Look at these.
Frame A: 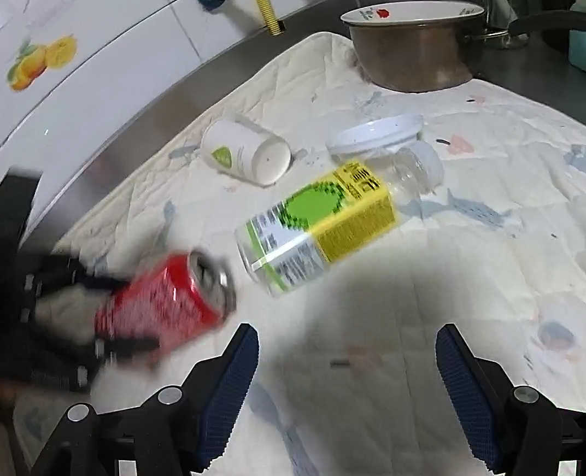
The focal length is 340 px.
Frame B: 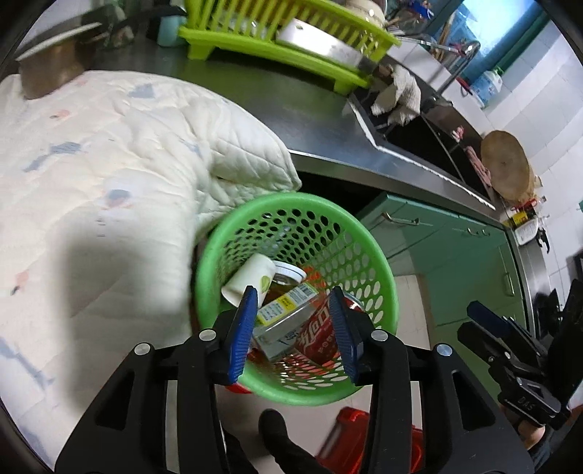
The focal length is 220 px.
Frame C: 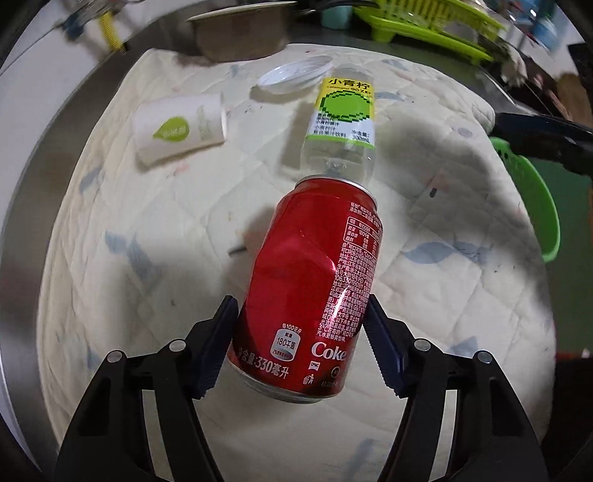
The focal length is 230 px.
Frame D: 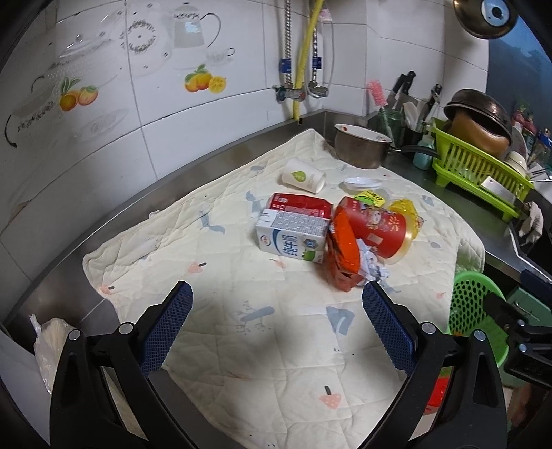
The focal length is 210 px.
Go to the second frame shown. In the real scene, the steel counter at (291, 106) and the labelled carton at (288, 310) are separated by 30.9 cm, point to point.
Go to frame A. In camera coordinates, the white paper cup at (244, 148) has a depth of 32.5 cm.
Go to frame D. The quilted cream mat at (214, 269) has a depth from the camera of 33.4 cm.
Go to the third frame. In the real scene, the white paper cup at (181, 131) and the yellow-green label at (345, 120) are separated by 13.9 cm, point to point.
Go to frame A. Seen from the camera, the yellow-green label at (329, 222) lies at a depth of 22.3 cm.
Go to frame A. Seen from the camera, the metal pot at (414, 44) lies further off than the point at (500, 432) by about 25.2 cm.
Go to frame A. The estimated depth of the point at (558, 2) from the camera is 28.7 cm.
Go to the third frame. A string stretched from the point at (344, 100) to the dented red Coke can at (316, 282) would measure 16.1 cm.
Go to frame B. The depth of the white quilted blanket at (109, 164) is 14.4 cm.
